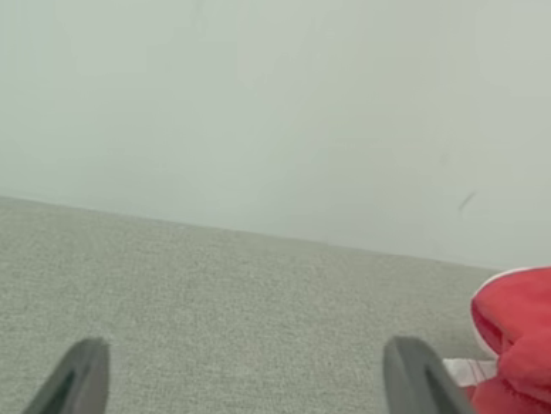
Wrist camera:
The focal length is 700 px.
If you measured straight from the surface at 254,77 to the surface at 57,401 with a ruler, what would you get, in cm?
50.1 centimetres
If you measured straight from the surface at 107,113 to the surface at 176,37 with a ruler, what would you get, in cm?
8.1 centimetres
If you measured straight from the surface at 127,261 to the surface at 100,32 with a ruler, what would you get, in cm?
25.3 centimetres
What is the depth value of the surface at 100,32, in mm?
546 millimetres
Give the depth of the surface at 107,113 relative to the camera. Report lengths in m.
0.566 metres
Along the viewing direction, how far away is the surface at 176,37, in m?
0.555 metres
